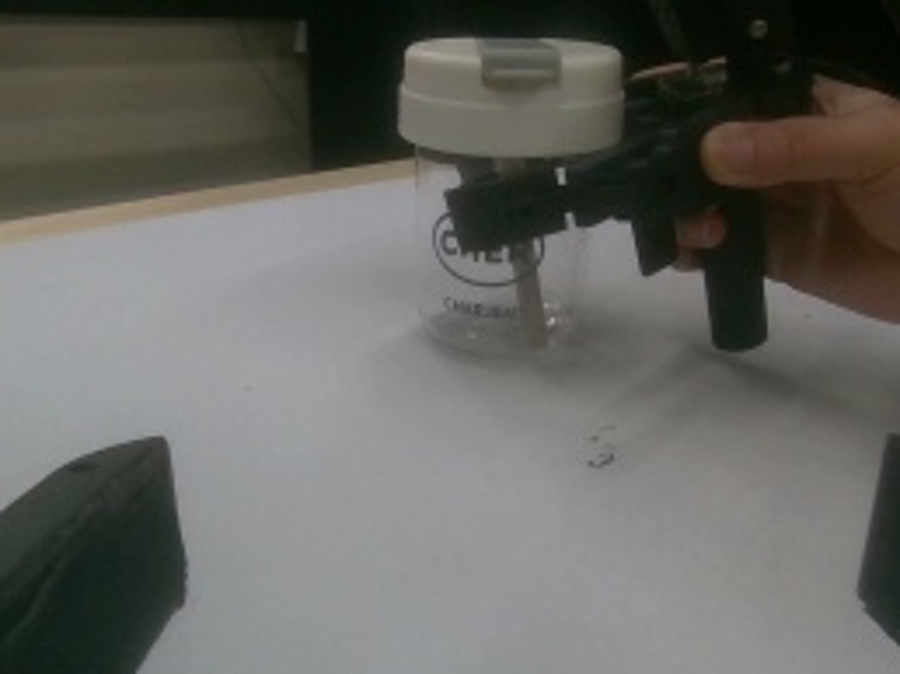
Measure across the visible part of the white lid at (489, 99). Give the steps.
Actual size ≈ 7.8 cm
Edge pixels: (399, 99), (622, 99)
Size in pixels = 622 - 399 = 223 px
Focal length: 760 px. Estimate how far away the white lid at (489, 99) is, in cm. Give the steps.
Depth = focal length × actual size / size in pixels = 760 × 7.8 / 223 = 26.6 cm
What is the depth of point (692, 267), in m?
0.308
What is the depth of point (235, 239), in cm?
41.2
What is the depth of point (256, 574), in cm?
19.6
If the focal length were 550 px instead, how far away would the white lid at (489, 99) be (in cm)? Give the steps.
Depth = focal length × actual size / size in pixels = 550 × 7.8 / 223 = 19.2 cm
